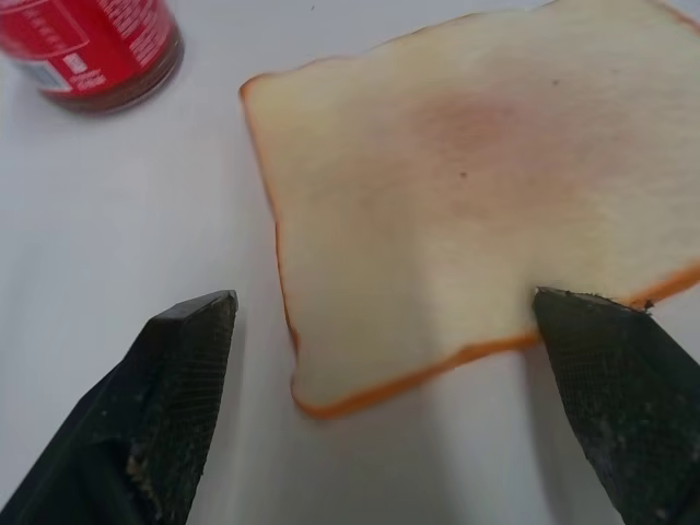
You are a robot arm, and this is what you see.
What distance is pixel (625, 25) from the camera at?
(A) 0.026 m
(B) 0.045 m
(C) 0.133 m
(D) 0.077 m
C
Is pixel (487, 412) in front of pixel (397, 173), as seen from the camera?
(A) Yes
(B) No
A
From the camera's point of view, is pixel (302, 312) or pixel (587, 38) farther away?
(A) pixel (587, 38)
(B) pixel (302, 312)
A
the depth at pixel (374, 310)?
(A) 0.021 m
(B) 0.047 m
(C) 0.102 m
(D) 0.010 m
C
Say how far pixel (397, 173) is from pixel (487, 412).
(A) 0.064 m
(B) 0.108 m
A
